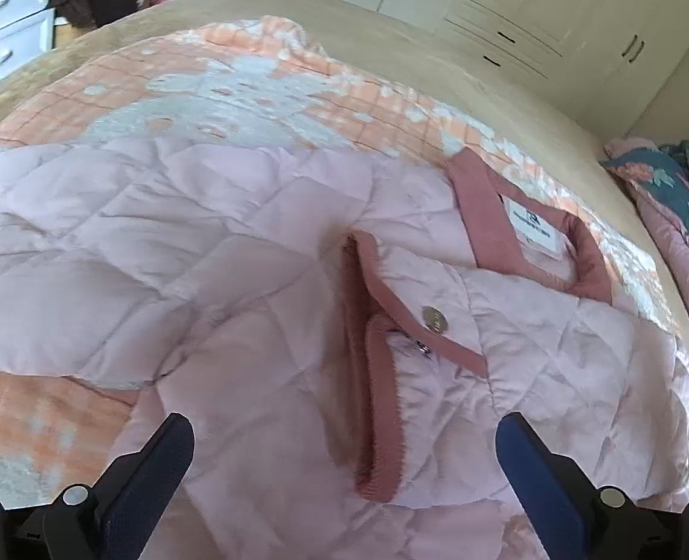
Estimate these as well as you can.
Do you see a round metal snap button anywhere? yep
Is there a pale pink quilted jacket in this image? yep
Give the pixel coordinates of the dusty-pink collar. (488, 215)
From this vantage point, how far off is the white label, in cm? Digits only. 37.1
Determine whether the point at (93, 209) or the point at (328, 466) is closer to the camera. point at (328, 466)
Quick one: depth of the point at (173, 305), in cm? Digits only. 15.6
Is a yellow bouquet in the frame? nope
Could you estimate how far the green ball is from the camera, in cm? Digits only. no green ball in this image
